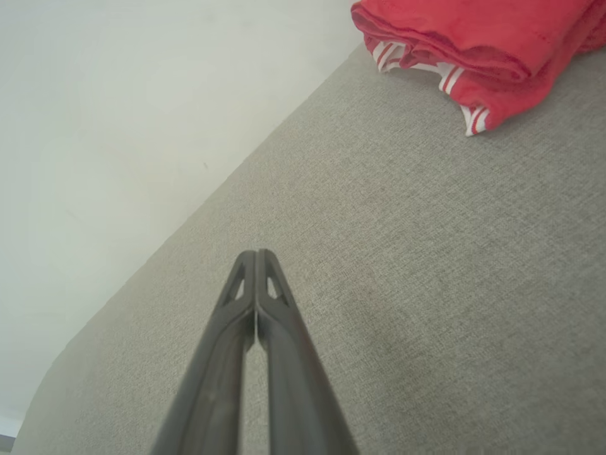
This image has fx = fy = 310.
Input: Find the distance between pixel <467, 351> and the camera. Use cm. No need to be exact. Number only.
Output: 14
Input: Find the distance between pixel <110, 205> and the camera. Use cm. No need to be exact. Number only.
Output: 58
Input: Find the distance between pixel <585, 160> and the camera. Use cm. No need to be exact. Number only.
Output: 16
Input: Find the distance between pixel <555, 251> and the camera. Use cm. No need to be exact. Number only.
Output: 15
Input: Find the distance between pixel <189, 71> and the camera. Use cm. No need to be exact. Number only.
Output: 52
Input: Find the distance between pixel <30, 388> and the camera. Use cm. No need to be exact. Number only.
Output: 71
